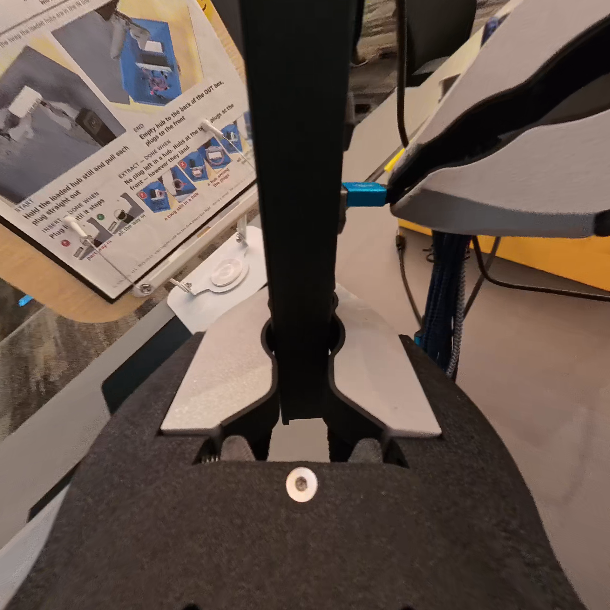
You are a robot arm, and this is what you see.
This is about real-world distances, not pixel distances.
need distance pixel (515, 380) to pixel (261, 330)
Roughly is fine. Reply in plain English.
distance from pixel (515, 380) to pixel (261, 330) is roughly 11 in
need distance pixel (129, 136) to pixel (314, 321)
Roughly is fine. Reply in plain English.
distance from pixel (129, 136) to pixel (314, 321) is roughly 12 in
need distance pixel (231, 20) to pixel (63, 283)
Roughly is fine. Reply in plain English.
distance from pixel (231, 20) to pixel (63, 283) is roughly 17 in
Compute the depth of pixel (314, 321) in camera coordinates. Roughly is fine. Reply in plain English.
Seen from the camera, pixel (314, 321) lies at a depth of 3 in.
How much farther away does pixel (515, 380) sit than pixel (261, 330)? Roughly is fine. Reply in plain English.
The distance from the camera to pixel (515, 380) exceeds that to pixel (261, 330) by 6 in.
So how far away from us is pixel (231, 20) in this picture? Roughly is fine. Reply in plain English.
From the viewpoint of this photo, pixel (231, 20) is 15 in away.
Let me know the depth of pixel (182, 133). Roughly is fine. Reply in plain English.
The camera sees pixel (182, 133) at a depth of 11 in.
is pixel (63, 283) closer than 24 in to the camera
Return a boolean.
true
